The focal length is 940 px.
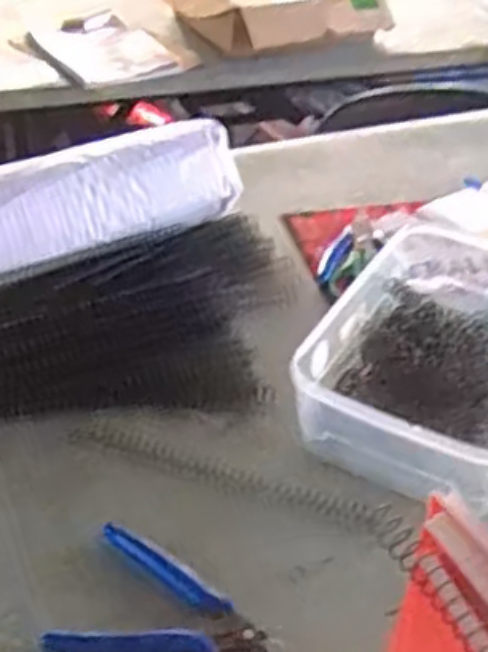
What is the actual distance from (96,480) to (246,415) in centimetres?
11.5

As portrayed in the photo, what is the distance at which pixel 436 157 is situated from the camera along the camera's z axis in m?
1.020

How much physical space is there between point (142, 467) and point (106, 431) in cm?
4.6

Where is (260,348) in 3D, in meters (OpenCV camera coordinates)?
(0.013, 0.018, 0.732)

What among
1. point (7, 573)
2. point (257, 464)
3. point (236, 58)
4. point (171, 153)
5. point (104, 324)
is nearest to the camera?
point (7, 573)

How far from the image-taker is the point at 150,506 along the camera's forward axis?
1.945 ft

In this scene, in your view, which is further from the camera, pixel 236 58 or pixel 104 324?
pixel 236 58

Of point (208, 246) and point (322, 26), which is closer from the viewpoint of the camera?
point (208, 246)

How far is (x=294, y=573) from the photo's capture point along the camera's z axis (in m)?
0.553

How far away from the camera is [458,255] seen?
33.97 inches

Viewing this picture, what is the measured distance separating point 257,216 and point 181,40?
31.85 inches

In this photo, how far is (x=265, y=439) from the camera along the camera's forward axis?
641 millimetres

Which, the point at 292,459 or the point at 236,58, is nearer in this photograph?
the point at 292,459

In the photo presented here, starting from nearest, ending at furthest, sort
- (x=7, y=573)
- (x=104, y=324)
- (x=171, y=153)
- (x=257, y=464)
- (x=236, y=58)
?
(x=7, y=573)
(x=257, y=464)
(x=104, y=324)
(x=171, y=153)
(x=236, y=58)

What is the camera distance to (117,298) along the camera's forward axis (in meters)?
0.719

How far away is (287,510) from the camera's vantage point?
1.938 ft

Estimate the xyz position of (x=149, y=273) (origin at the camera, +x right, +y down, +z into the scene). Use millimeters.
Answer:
(-74, -41, 742)

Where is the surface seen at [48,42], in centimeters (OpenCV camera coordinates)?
(-32.3, -46.7, 158.9)

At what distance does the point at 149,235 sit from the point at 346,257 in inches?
7.17

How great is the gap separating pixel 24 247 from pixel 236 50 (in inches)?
36.76

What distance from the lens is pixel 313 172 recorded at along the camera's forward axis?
96.3cm

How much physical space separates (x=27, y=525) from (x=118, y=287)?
0.708 feet

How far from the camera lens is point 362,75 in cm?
163.7
